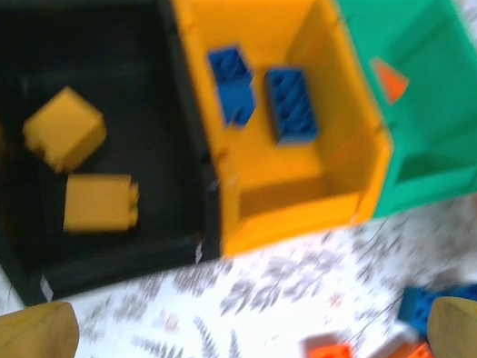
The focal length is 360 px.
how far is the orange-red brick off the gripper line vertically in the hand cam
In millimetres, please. up 21 millimetres
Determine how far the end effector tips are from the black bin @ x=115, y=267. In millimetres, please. 145 millimetres
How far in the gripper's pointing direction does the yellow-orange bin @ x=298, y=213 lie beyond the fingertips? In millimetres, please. 144 millimetres
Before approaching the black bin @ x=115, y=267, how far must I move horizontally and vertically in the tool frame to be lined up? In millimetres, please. left 81 millimetres / down 65 millimetres
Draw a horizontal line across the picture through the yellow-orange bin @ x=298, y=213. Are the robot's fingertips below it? yes
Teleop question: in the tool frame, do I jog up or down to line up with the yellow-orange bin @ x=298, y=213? down
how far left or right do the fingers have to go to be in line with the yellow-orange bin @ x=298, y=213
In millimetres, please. right 34 millimetres
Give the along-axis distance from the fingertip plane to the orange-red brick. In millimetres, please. 257 millimetres
